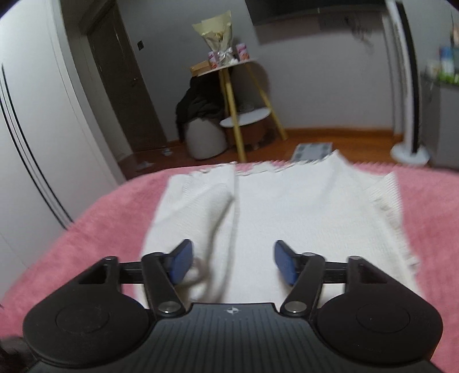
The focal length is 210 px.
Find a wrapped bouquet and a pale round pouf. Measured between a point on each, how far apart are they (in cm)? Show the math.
Wrapped bouquet: pixel (215, 34), depth ≈ 116.2 cm
Pale round pouf: pixel (205, 141), depth ≈ 171.2 cm
Gap across the image ≈ 66.5 cm
Depth gap = 171.2 − 116.2 = 55.0 cm
Total distance = √(gap across the image² + depth gap²) = √(66.5² + 55.0²) = 86.3 cm
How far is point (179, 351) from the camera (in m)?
0.039
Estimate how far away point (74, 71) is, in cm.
91.2
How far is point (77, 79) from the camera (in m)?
0.945
